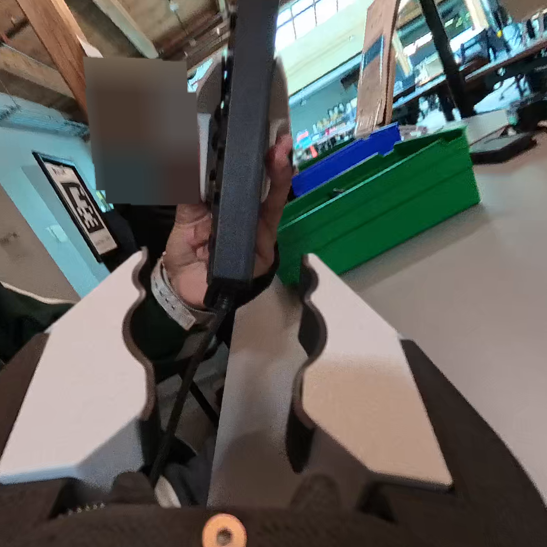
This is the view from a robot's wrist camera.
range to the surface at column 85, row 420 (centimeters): 6.4
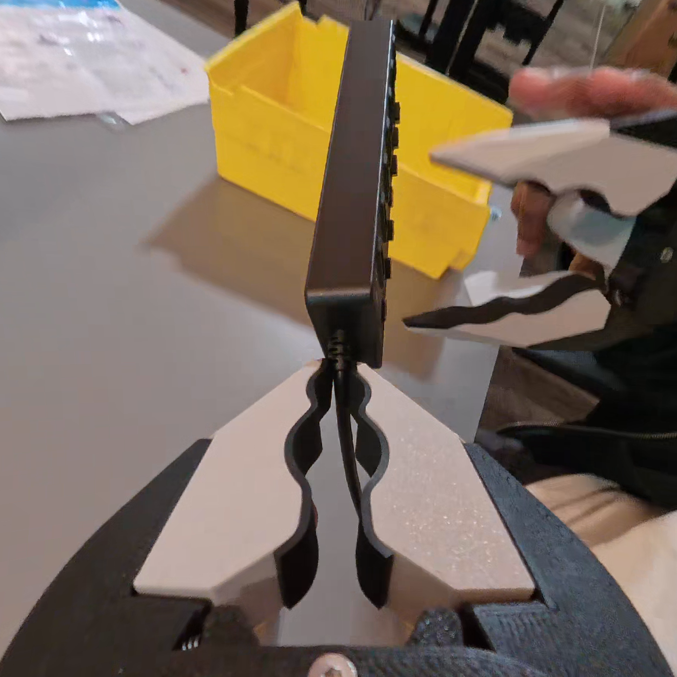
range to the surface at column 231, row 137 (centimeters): 43.3
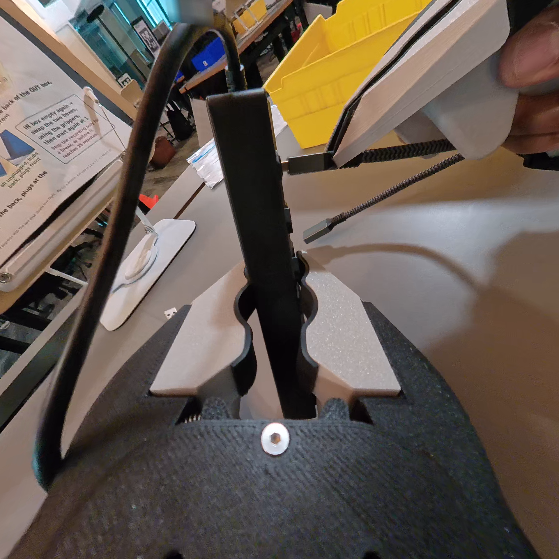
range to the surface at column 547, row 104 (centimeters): 11.1
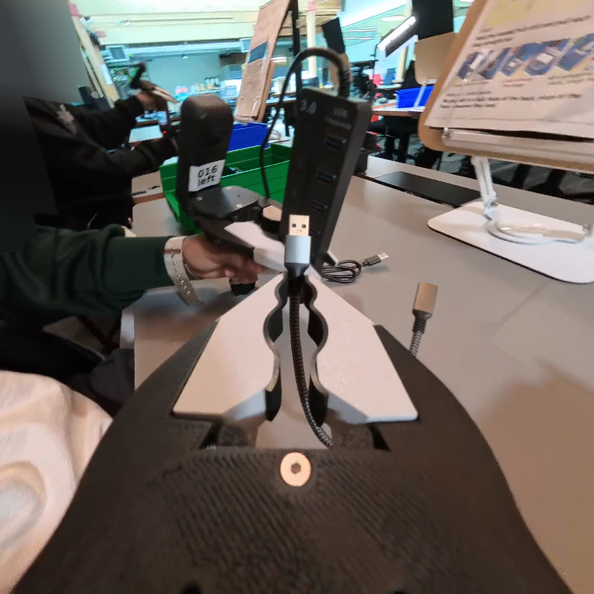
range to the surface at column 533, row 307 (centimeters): 27.7
